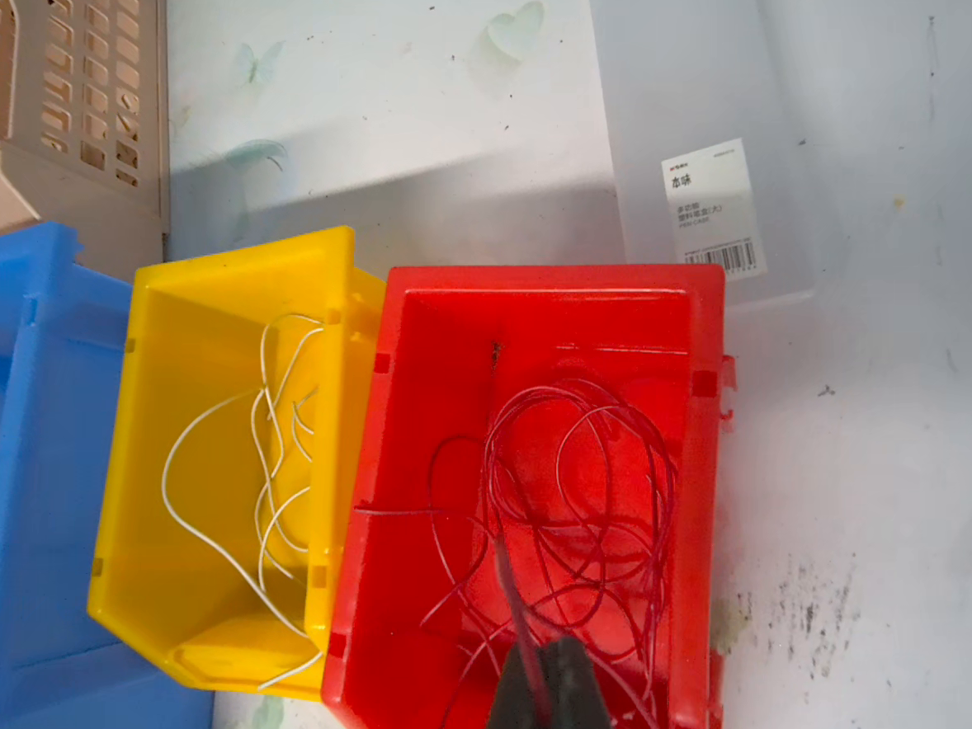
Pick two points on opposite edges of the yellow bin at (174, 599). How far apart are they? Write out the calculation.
Actual size ≈ 19.0 cm
Edge pixels: (202, 688), (265, 245)
Size in pixels = √((265 − 202)² + (688 − 245)²) = 447 px
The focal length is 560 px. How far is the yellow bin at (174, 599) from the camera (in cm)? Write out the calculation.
Distance from the camera = focal length × actual size ÷ size in pixels = 560 × 19.0 ÷ 447 = 23.8 cm
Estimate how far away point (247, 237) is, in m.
0.35
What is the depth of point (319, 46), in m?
0.37
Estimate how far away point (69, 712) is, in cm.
22.4
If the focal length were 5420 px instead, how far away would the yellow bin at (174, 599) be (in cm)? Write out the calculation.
Distance from the camera = focal length × actual size ÷ size in pixels = 5420 × 19.0 ÷ 447 = 230.4 cm
